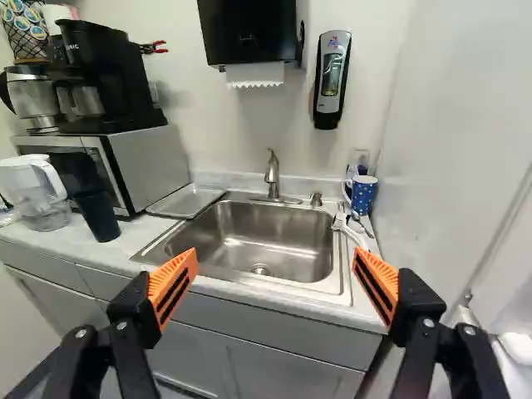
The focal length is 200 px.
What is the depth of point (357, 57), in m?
0.656
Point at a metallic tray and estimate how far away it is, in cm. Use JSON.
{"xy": [184, 204], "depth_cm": 84.3}
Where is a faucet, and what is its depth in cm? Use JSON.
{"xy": [274, 161], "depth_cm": 80.9}
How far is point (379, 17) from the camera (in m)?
0.589
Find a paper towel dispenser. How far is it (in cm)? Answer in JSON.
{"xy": [244, 31], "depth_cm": 52.4}
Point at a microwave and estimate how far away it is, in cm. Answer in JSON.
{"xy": [141, 165], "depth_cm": 73.8}
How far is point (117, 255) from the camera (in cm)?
57.3
